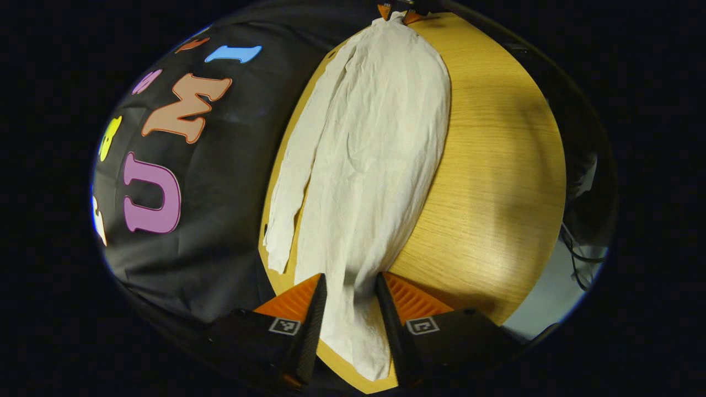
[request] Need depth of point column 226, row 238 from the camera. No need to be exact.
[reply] 54 cm
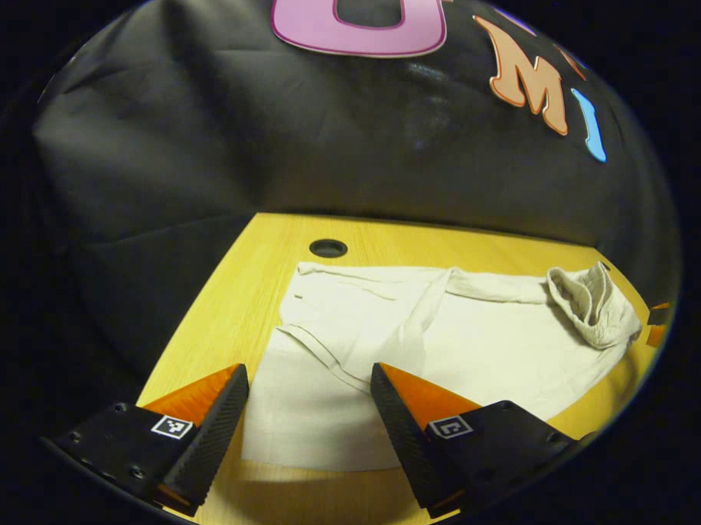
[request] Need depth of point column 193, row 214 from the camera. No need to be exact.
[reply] 37 cm
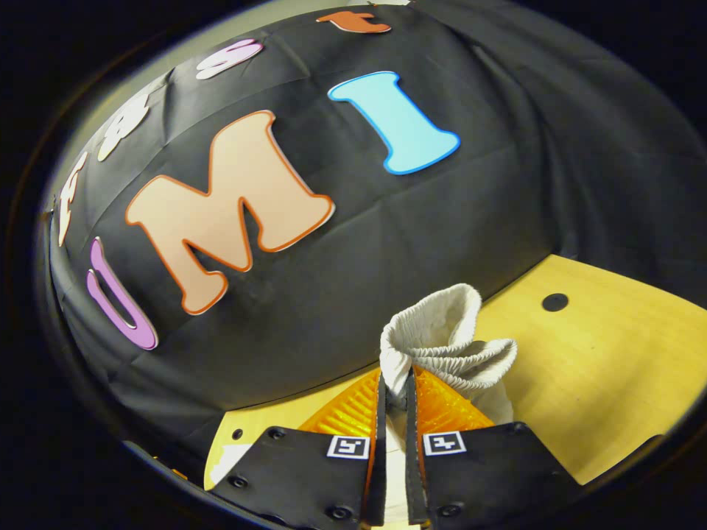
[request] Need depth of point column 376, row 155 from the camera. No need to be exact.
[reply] 41 cm
